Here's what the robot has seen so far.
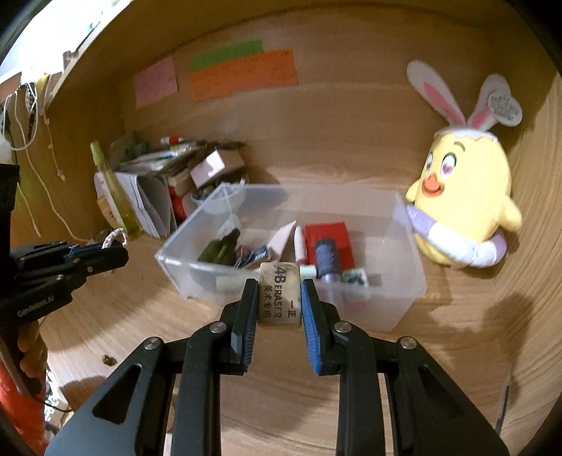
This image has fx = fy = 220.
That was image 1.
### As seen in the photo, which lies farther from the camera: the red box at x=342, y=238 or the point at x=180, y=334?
red box at x=342, y=238

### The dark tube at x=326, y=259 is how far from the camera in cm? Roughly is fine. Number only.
22

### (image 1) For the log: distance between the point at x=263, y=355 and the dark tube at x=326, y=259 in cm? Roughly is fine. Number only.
12

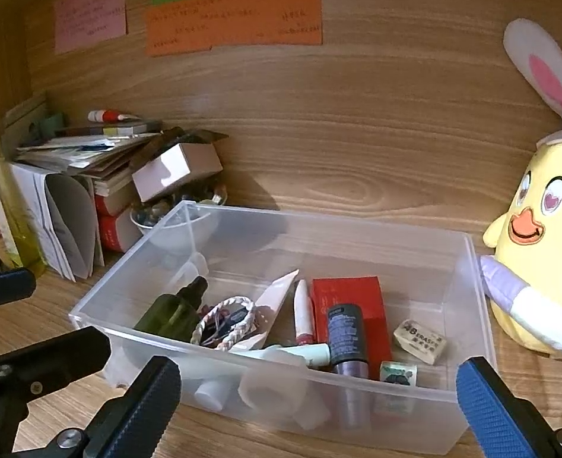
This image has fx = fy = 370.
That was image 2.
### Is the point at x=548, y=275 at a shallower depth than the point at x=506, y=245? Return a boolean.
true

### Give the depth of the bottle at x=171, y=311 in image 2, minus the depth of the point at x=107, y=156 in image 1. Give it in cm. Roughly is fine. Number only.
-7

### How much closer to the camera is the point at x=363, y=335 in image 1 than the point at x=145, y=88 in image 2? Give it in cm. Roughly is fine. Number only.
33

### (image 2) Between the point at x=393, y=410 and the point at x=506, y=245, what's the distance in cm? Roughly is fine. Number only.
16

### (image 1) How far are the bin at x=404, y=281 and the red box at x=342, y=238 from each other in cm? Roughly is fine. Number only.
10

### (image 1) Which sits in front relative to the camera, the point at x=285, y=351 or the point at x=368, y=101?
point at x=285, y=351

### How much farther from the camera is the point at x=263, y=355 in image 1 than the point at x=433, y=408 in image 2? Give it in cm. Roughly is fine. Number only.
3

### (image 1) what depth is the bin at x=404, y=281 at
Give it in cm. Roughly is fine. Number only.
18

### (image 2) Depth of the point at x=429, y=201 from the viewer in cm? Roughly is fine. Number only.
35

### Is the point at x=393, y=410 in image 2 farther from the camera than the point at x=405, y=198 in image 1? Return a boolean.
false

